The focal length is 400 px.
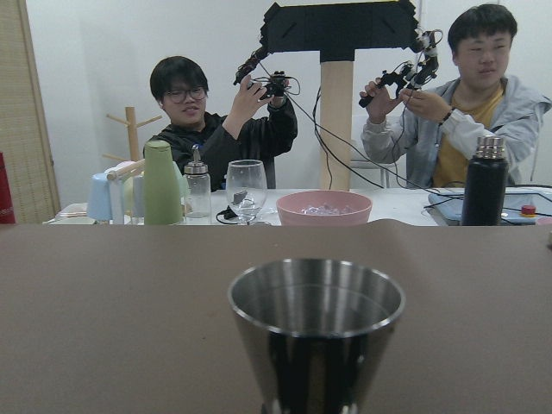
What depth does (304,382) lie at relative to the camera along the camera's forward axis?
6.90 inches

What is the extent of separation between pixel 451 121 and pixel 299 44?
518 millimetres

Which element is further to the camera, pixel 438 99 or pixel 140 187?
pixel 438 99

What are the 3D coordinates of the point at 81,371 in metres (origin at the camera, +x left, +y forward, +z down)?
(0.160, 0.329, 0.133)

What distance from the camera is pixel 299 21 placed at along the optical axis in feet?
3.683

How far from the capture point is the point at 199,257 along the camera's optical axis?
1.803 ft

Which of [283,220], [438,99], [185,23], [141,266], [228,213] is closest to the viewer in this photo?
[141,266]

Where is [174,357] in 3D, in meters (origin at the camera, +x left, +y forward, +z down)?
(0.087, 0.344, 0.127)

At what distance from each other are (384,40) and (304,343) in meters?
1.123

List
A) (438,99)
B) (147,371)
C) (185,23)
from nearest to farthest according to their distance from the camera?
(147,371), (438,99), (185,23)

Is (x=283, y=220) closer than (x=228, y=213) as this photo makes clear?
Yes

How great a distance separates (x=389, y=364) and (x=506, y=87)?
4.441 feet

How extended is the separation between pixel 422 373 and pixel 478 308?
0.127m

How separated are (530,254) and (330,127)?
0.753 meters

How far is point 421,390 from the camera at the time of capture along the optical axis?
0.974 ft

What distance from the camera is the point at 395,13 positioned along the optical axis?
1.093 metres

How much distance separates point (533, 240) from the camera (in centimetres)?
57.0

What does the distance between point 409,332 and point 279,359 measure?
228 millimetres

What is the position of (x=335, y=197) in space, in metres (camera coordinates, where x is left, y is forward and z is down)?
(-0.133, 0.899, -0.025)

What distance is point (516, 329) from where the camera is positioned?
1.197 ft

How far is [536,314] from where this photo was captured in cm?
38.9

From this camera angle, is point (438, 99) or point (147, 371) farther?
point (438, 99)

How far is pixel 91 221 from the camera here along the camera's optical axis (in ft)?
2.807
